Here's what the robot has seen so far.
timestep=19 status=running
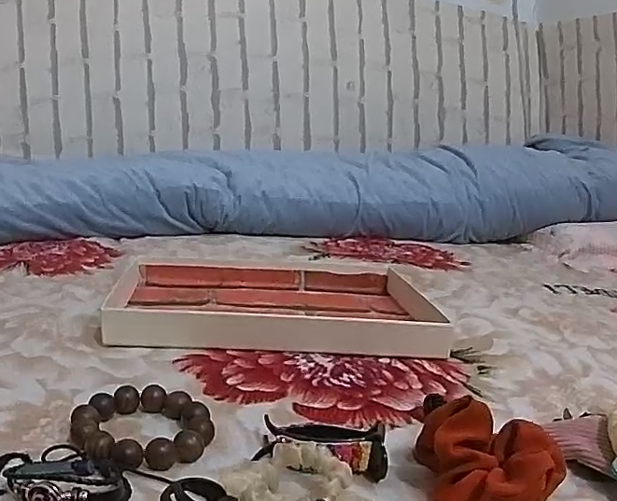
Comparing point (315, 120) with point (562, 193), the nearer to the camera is point (562, 193).
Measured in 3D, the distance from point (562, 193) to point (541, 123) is 0.6 m.
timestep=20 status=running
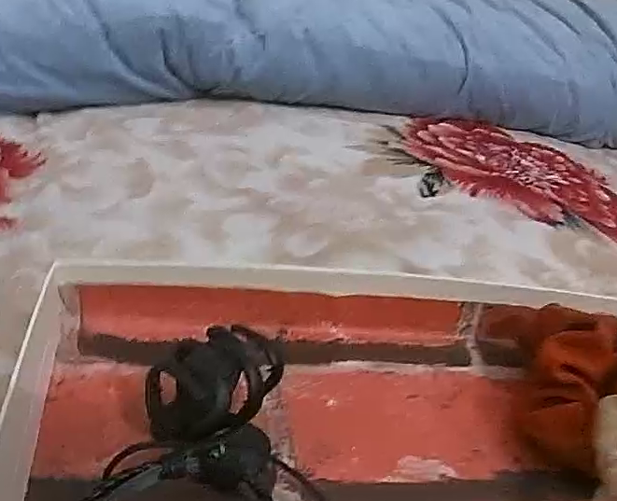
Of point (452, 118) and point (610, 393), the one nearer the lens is point (610, 393).
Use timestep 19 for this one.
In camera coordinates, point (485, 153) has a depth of 1.3 m.
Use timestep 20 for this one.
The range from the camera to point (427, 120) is 0.6 m.
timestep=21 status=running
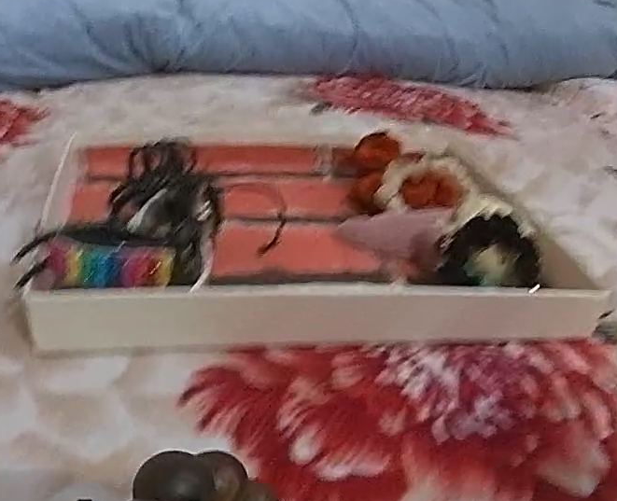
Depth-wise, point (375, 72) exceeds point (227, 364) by 0.6 m.
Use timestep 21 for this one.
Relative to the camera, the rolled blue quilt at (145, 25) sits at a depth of 0.7 m.
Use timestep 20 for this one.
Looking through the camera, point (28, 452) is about 0.2 m away.
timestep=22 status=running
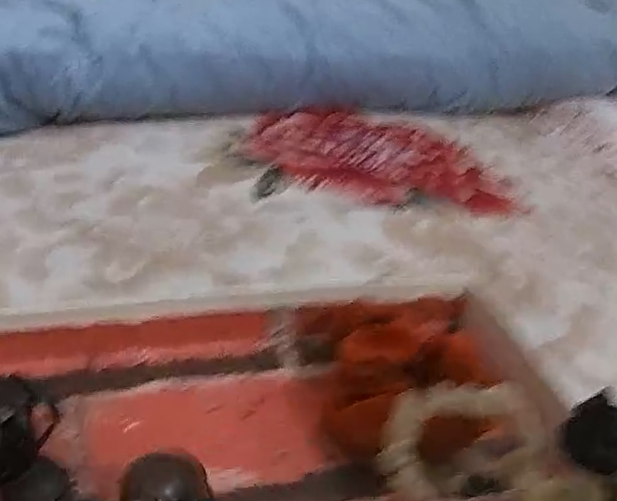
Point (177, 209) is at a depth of 0.4 m.
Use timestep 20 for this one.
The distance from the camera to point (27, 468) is 0.2 m.
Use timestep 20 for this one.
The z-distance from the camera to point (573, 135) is 0.7 m.
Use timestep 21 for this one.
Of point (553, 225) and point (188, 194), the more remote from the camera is point (553, 225).
